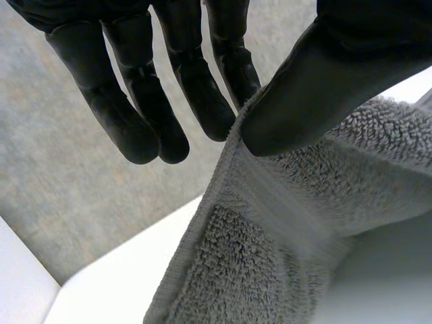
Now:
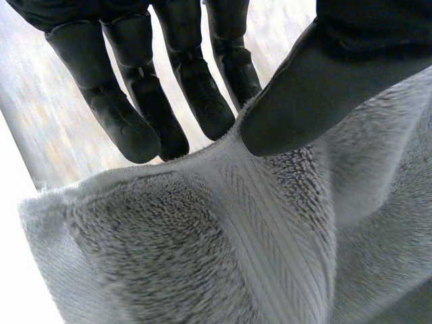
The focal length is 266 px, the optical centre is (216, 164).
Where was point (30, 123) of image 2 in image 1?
out of view
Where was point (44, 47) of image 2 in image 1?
out of view
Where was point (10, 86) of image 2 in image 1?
out of view
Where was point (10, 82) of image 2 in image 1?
out of view
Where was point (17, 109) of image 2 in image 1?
out of view
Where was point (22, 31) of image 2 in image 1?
out of view
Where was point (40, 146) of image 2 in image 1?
out of view
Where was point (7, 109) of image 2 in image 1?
out of view
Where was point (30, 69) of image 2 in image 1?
out of view
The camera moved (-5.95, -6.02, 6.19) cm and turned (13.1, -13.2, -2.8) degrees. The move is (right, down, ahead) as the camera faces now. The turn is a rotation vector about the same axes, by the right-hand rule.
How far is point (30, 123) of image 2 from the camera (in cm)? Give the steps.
Match in image 1: out of view, so can't triangulate
Estimated depth ≈ 60.5 cm
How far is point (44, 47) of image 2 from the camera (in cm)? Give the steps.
Match in image 1: out of view, so can't triangulate
Estimated depth ≈ 61.6 cm
